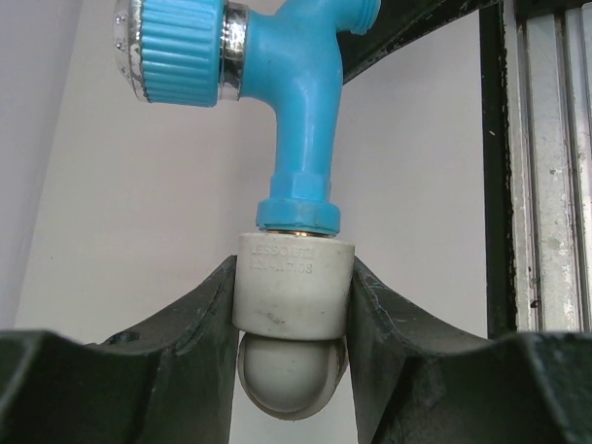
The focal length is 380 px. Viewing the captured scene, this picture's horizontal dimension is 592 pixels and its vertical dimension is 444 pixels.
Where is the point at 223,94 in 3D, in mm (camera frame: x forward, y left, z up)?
(121, 23, 41)

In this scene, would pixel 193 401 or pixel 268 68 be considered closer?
pixel 193 401

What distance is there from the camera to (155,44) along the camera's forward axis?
104mm

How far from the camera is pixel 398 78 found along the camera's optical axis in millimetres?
398

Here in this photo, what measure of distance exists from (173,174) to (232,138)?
0.10 metres

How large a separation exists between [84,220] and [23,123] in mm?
226

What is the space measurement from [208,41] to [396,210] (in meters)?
0.29

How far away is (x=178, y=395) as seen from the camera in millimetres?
70

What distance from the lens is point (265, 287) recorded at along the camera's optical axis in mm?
109

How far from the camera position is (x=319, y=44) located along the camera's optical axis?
0.12m

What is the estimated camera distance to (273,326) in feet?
0.35

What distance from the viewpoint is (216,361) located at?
10.2 centimetres

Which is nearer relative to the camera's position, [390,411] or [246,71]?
[390,411]

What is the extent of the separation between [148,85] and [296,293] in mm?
75

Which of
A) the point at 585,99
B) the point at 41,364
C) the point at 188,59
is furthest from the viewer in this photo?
the point at 585,99

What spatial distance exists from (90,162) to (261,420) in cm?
47.8

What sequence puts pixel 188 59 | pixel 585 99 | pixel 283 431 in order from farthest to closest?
pixel 283 431
pixel 585 99
pixel 188 59

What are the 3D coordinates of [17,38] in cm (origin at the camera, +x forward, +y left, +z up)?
(64.4, 47.7, 31.6)

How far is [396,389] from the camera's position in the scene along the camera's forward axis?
74 millimetres

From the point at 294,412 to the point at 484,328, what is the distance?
0.849 ft

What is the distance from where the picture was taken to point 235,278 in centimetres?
12.1

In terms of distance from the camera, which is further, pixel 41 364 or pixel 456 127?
pixel 456 127

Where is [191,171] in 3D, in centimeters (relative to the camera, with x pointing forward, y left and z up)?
(50.5, 13.9, 6.8)
